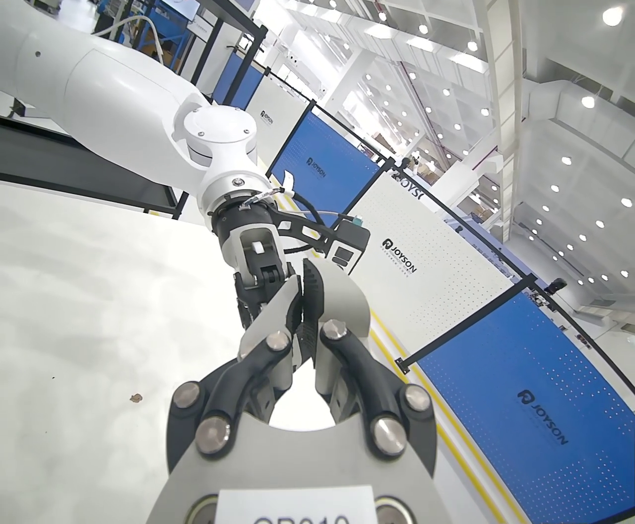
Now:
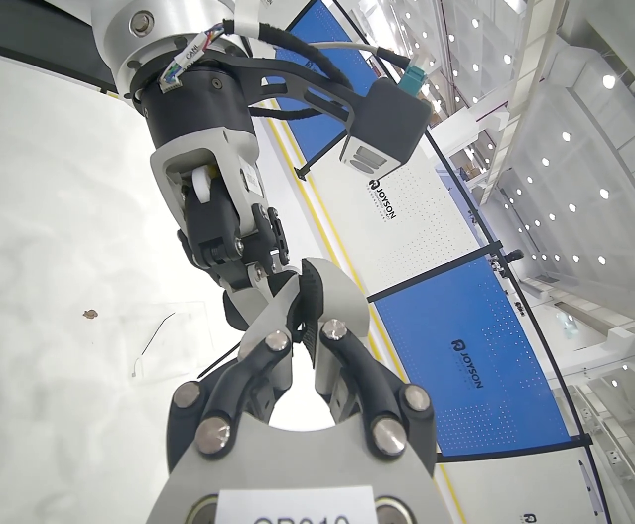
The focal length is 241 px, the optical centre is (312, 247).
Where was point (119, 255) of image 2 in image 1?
[162, 340]
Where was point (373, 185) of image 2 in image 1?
[387, 245]
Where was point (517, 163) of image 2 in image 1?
[527, 196]
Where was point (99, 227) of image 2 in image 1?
[146, 316]
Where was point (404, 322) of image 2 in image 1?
[457, 383]
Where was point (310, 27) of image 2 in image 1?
[306, 133]
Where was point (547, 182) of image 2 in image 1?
[565, 206]
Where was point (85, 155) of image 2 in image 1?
[135, 258]
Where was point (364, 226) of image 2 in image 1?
[387, 284]
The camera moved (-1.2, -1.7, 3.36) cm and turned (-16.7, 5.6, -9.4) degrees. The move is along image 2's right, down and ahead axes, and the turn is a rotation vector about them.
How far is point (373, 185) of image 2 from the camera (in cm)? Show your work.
In image 1: (387, 245)
Lens distortion: small
Corrected for the turn = (387, 245) rotated by (16.7, -5.6, 9.4) degrees = (369, 185)
Disparity in x = 369 - 373 = -4 px, too small to triangulate
Depth ≈ 137.6 cm
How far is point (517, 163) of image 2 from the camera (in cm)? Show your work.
In image 1: (527, 196)
Lens distortion: too large to triangulate
Depth ≈ 380.5 cm
